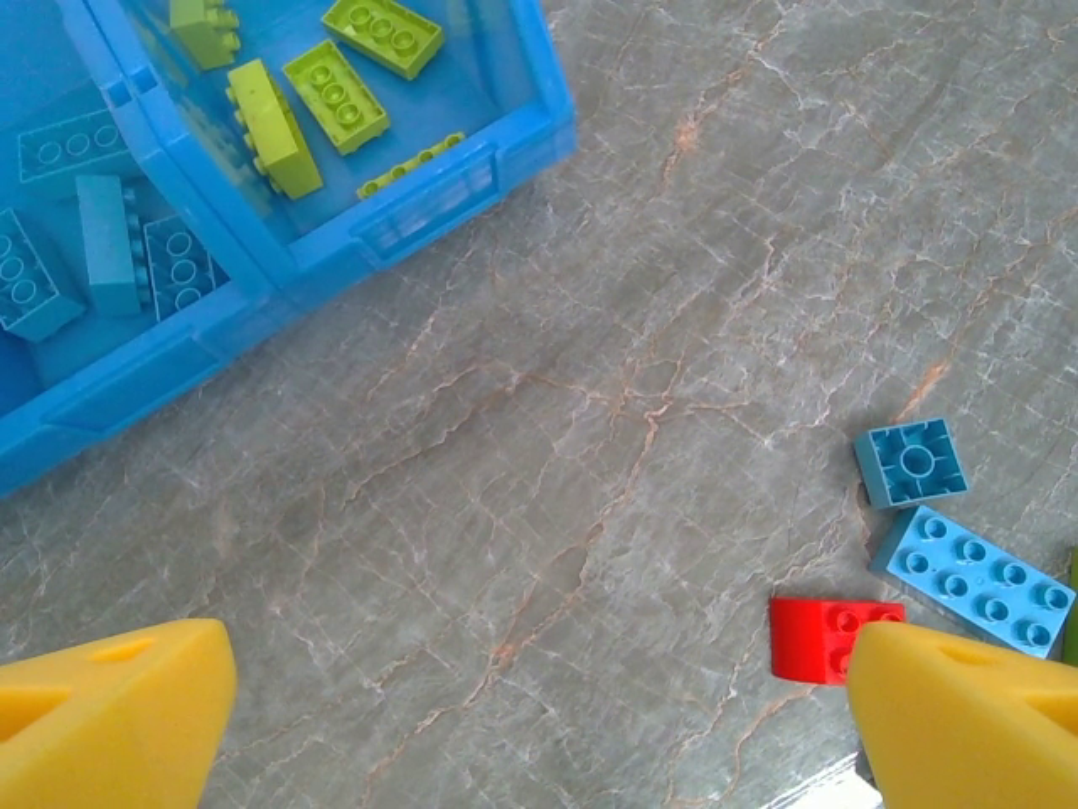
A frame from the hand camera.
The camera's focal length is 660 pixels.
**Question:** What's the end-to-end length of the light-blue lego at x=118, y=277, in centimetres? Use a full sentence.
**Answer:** End to end, the light-blue lego at x=118, y=277 spans about 7.1 centimetres.

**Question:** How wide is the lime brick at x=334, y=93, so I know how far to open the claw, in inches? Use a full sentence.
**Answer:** The physical width of the lime brick at x=334, y=93 comes out to 1.3 inches.

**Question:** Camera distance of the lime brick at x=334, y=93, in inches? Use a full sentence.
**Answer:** The distance between the lens and the lime brick at x=334, y=93 is 14.2 inches.

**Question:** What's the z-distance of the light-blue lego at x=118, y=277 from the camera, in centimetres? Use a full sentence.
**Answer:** The light-blue lego at x=118, y=277 appears at a camera distance of 31.6 centimetres.

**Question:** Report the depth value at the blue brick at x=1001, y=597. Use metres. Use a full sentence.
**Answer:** Seen from the camera, the blue brick at x=1001, y=597 lies at a depth of 0.257 metres.

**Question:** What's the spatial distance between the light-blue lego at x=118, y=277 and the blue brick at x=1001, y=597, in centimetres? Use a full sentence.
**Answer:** Taking depth into account, the light-blue lego at x=118, y=277 and the blue brick at x=1001, y=597 are 41.0 centimetres apart.

